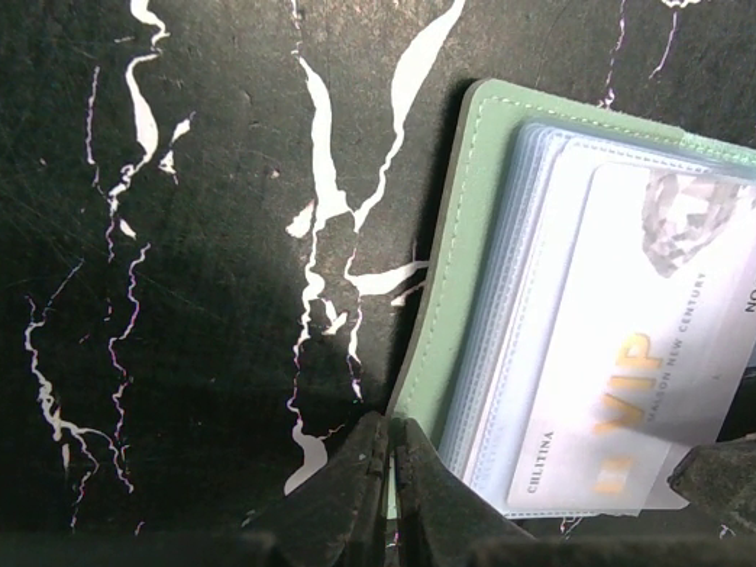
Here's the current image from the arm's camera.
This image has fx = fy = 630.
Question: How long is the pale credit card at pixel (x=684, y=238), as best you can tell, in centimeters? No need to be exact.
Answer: 9 cm

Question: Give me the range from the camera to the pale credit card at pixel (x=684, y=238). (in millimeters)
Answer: 139 mm

